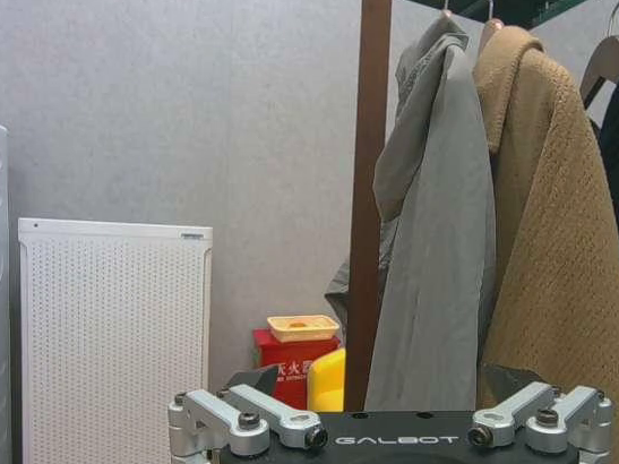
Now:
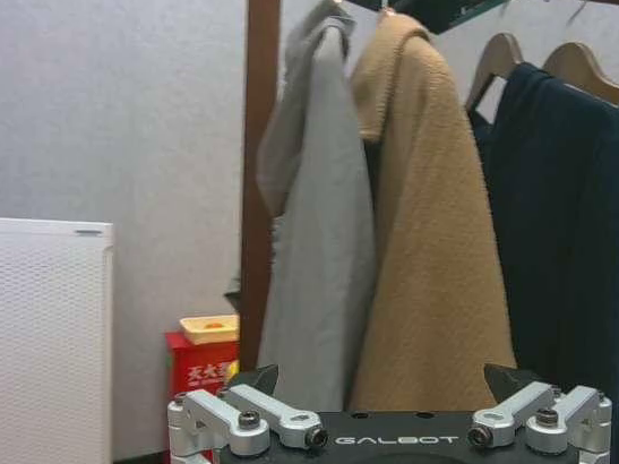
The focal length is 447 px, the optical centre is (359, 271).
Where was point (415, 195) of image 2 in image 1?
[541, 203]
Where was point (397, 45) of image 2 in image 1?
[515, 58]
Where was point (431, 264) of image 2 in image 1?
[557, 269]
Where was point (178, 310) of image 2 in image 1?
[266, 309]
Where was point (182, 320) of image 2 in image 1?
[269, 319]
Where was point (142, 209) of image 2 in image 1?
[235, 215]
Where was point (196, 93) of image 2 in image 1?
[285, 104]
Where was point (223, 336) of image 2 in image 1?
[307, 335]
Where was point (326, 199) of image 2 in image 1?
[460, 209]
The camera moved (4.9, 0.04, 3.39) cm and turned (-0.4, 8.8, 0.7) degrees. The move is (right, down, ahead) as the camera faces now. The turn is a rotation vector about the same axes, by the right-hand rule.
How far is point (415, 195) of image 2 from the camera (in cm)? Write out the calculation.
Match in image 1: (541, 203)
Lens distortion: small
With the camera's turn undone = (541, 203) rotated by (0.4, -8.8, -0.7) degrees = (464, 201)
Disparity in x = 464 − 415 = 49 px
Pixels from centre = 464 − 359 = 105 px
Depth = (focal length × move right − pixels from centre × move ahead) / disparity = (447 × 4.9 − 105 × 3.39) / 49 = (2190.3 − 355.95) / 49 = 1834.35 / 49 = 37.4 cm
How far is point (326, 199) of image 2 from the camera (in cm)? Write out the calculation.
Match in image 1: (460, 209)
Lens distortion: small
With the camera's turn undone = (460, 209) rotated by (0.4, -8.8, -0.7) degrees = (389, 206)
Disparity in x = 389 − 326 = 63 px
Pixels from centre = 389 − 359 = 30 px
Depth = (focal length × move right − pixels from centre × move ahead) / disparity = (447 × 4.9 − 30 × 3.39) / 63 = (2190.3 − 101.7) / 63 = 2088.6 / 63 = 33.2 cm
